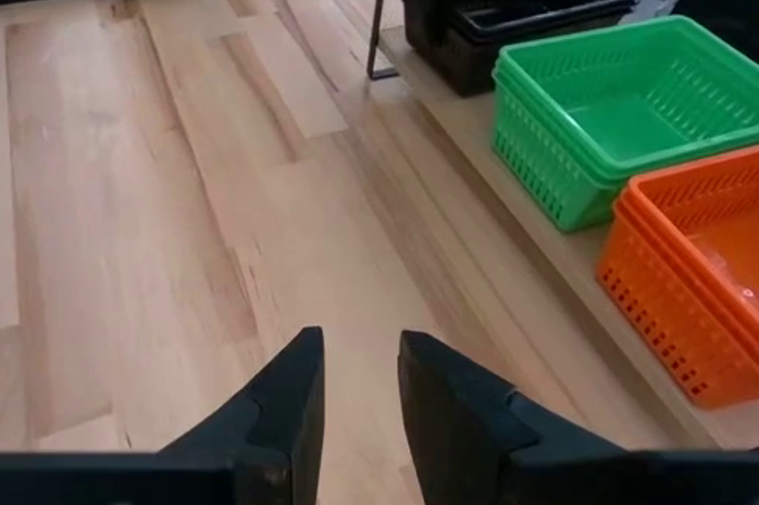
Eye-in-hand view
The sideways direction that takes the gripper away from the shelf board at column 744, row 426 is left.
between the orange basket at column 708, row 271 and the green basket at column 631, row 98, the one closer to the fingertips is the orange basket.
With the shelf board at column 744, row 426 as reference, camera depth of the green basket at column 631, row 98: farther.
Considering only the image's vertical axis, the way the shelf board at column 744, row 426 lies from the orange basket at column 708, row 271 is down.
